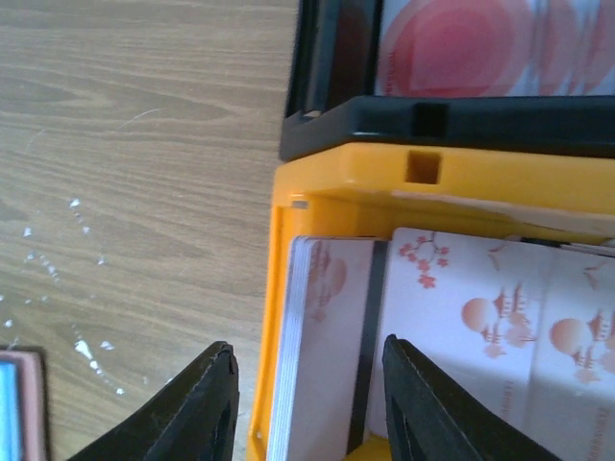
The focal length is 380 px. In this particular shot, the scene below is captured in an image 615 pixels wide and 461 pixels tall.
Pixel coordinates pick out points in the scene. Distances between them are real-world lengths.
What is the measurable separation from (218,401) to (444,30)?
0.14 m

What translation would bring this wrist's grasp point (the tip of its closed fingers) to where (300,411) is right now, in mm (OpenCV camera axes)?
(-3, 22, 19)

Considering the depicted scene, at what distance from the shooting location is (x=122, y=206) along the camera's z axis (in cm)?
20.8

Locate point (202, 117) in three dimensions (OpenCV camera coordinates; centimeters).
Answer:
(-5.4, -5.7, 18.8)

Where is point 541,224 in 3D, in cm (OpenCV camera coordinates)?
(6.1, -0.2, 9.8)

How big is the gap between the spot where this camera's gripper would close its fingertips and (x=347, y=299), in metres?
0.03

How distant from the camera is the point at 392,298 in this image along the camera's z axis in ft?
0.47

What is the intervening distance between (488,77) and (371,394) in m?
0.12

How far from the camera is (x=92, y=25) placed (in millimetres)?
213

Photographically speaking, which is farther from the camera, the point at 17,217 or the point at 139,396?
the point at 17,217

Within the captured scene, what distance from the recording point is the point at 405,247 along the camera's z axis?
0.14m

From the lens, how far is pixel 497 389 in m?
0.13

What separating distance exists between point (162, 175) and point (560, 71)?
0.582ft

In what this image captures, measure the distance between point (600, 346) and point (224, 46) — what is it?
0.20 meters

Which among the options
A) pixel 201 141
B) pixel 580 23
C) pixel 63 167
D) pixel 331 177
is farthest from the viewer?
pixel 63 167

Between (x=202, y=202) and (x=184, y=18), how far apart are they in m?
0.10

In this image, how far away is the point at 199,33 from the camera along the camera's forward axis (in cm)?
18.8

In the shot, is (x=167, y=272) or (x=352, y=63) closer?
(x=352, y=63)

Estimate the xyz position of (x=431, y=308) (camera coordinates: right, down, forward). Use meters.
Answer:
(0.045, 0.028, 0.136)

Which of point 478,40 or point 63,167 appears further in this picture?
point 63,167

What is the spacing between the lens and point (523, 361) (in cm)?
12.6

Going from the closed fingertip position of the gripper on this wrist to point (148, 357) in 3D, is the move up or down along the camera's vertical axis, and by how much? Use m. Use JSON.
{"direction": "down", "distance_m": 0.035}

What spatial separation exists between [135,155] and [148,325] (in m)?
0.09

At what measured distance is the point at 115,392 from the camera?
21.2cm

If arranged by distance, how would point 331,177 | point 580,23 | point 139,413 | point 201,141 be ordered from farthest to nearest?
point 201,141 > point 580,23 > point 331,177 > point 139,413

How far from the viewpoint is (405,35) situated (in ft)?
0.47

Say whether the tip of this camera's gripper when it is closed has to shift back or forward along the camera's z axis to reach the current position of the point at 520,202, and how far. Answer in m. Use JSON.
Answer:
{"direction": "back", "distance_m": 0.024}
